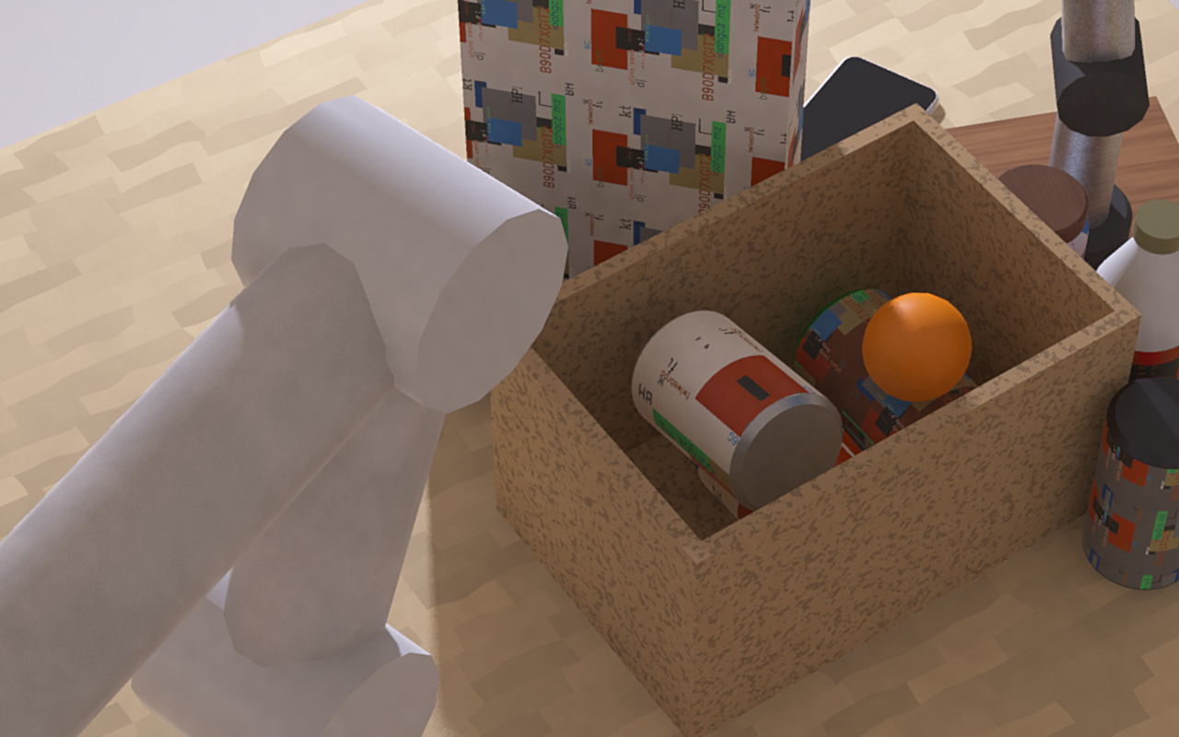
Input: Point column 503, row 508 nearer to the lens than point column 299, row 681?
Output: no
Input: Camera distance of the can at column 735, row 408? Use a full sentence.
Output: The distance from the camera to the can at column 735, row 408 is 5.2 feet.
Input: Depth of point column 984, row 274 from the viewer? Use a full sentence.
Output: From where the picture was taken, point column 984, row 274 is about 5.6 feet away.
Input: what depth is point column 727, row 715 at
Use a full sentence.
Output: Point column 727, row 715 is at a depth of 5.4 feet.
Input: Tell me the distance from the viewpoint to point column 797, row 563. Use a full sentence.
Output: Seen from the camera, point column 797, row 563 lies at a depth of 5.1 feet.
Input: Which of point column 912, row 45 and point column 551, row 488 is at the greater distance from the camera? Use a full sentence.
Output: Of point column 912, row 45 and point column 551, row 488, the more distant from the viewpoint is point column 912, row 45.
